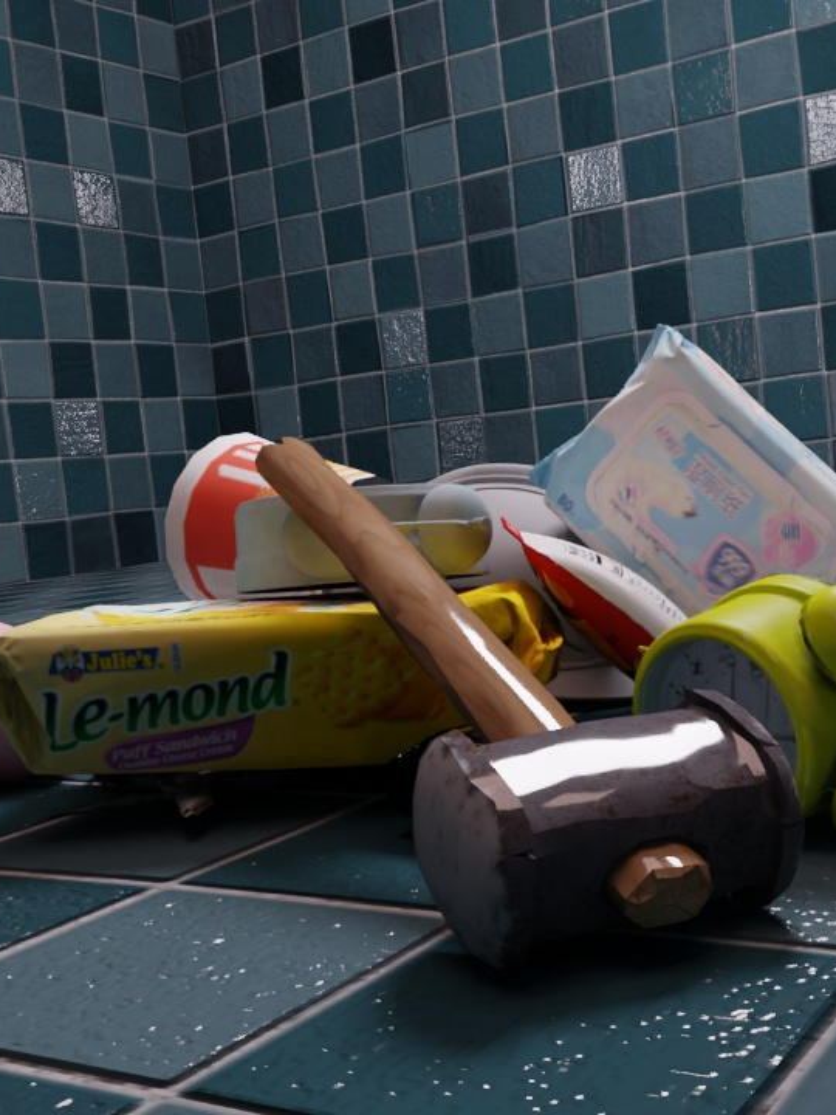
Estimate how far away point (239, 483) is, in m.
0.877
